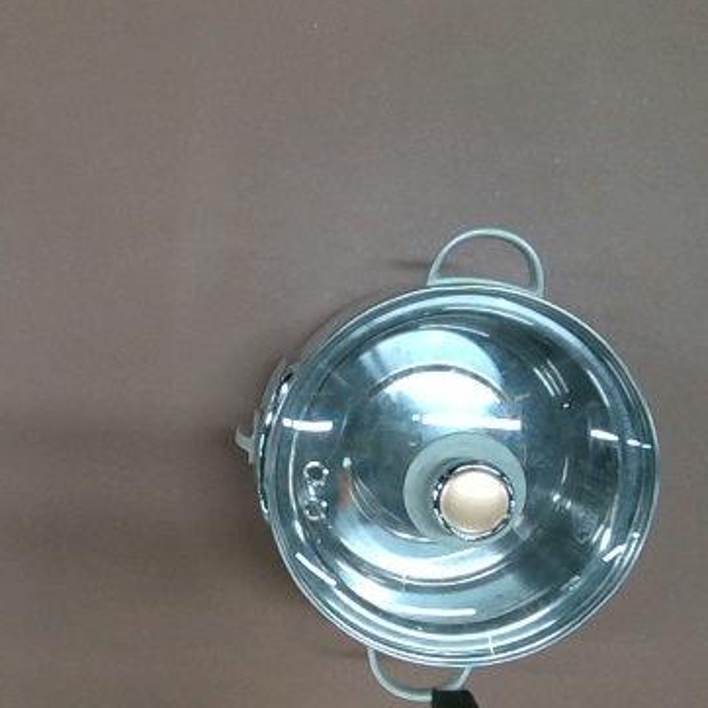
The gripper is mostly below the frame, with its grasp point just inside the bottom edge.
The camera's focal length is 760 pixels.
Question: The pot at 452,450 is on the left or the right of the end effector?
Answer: Right.

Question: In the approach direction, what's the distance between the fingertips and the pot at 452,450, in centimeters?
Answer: ~27.1 centimeters.

